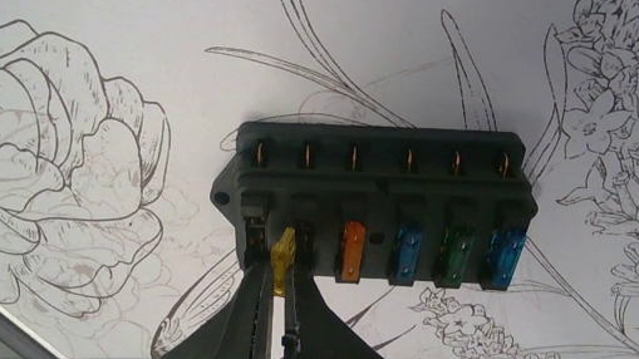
how much distance between gripper fingers and the small yellow blade fuse at <284, 250>
A rough figure will do. Reply in plain English.
Looks like 1 centimeter.
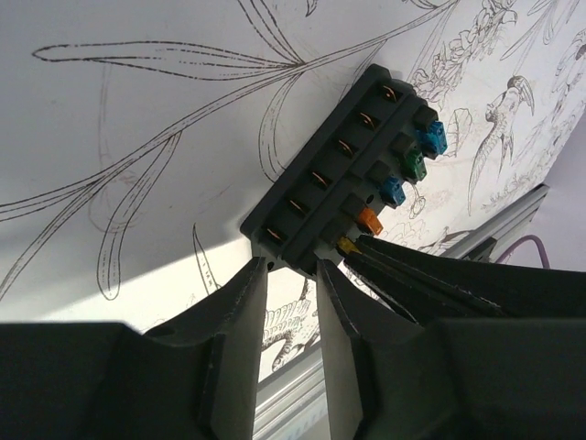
how much distance between gripper fingers and the small yellow blade fuse at <346, 247>
A rough figure will do. Reply in plain English.
Looks like 3 centimeters.
